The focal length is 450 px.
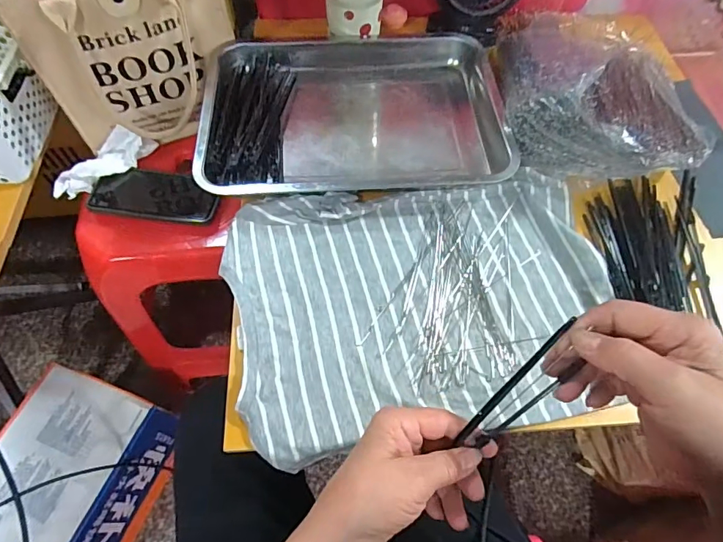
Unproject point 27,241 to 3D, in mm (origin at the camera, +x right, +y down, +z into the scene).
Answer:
(-795, -71, 1078)

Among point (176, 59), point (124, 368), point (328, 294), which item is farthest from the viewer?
point (124, 368)

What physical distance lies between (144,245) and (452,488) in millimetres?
476

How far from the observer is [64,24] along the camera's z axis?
1.532 ft

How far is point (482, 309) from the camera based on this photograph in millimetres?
442

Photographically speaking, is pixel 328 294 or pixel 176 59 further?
pixel 176 59

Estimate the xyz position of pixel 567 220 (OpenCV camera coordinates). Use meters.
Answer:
(0.226, -0.056, 0.496)

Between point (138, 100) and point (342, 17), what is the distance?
28.1 centimetres

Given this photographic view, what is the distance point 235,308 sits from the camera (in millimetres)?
441

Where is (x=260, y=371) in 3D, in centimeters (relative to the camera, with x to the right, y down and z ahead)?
(-9.1, 9.1, 40.9)

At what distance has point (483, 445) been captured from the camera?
1.041ft

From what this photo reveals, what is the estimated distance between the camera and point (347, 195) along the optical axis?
1.616 ft

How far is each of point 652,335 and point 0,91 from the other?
660 mm

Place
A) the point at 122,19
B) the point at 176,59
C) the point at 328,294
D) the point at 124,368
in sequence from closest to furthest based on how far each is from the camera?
1. the point at 328,294
2. the point at 122,19
3. the point at 176,59
4. the point at 124,368

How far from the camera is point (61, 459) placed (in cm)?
70.2

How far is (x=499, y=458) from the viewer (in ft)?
2.900

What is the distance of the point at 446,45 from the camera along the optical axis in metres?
0.602

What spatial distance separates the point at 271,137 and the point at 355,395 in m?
0.316

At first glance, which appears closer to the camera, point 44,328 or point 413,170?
point 413,170

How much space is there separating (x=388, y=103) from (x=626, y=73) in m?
0.273

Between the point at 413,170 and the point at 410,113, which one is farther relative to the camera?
the point at 410,113

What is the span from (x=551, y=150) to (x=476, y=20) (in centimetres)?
24.7

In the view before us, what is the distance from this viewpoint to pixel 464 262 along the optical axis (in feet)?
1.531
